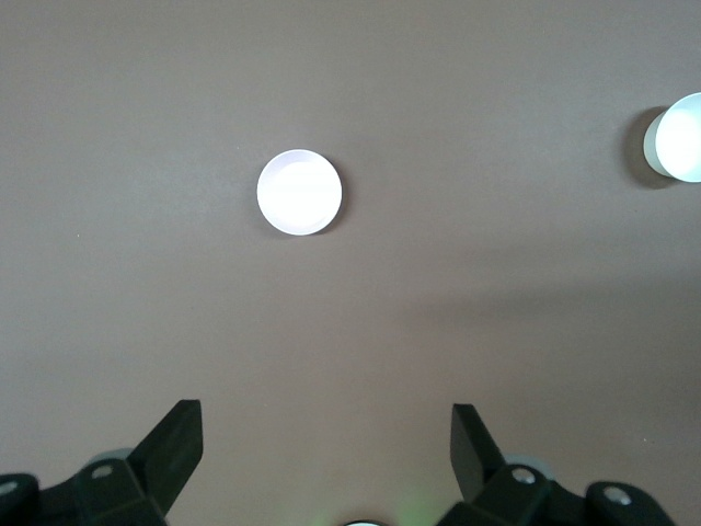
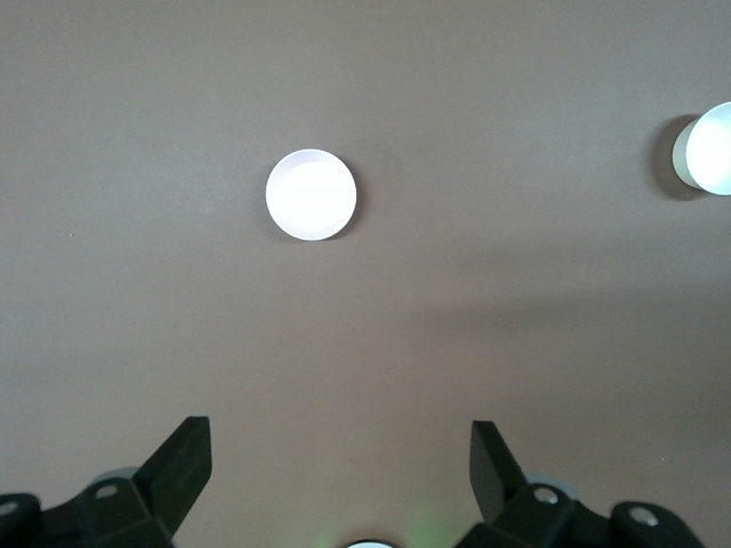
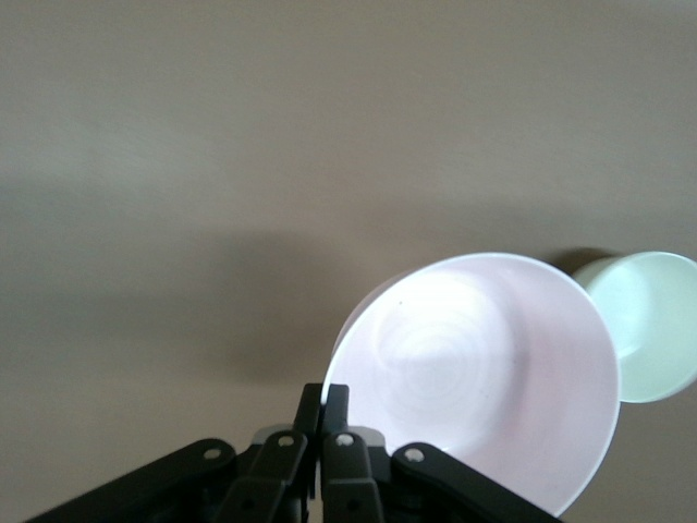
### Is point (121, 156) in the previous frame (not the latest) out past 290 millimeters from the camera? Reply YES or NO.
YES

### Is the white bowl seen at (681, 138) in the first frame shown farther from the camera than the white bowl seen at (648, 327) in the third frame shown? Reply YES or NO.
YES

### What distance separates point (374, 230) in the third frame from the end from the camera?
roughly 640 millimeters

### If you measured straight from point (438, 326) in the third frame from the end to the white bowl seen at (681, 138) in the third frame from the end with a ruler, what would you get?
roughly 442 millimeters

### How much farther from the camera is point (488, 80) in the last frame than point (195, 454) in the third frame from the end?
164 millimeters

